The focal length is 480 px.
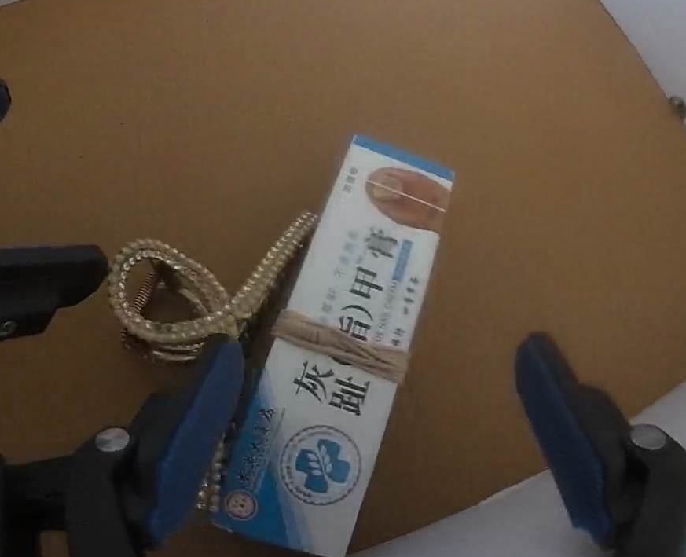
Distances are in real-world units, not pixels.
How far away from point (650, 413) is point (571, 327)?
0.054m

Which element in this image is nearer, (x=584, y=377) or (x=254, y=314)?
(x=254, y=314)

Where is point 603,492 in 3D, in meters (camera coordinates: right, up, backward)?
(0.043, -0.038, -0.068)

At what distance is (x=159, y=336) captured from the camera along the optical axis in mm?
141

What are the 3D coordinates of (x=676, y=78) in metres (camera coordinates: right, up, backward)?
(0.211, 0.121, -0.233)

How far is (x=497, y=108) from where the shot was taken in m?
0.229

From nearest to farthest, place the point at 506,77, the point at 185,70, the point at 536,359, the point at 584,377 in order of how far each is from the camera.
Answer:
1. the point at 536,359
2. the point at 584,377
3. the point at 185,70
4. the point at 506,77

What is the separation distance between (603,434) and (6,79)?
10.99 inches

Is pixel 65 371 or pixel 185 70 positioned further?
pixel 185 70

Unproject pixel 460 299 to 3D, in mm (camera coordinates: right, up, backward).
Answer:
(47, -9, -190)

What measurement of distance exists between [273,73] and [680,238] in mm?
235

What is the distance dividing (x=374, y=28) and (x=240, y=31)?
2.85 inches

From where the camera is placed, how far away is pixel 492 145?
0.219m

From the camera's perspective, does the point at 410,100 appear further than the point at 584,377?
Yes

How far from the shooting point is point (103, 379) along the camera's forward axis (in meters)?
0.156

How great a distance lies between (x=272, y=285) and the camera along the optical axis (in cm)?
15.8

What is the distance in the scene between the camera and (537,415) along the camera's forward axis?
97 millimetres

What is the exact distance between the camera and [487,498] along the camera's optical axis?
163 mm

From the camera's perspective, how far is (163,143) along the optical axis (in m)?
0.192

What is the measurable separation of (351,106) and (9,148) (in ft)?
0.539

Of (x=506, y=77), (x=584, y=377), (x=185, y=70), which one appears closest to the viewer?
(x=584, y=377)

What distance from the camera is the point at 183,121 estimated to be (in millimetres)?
197

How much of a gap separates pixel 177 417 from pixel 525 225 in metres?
0.173
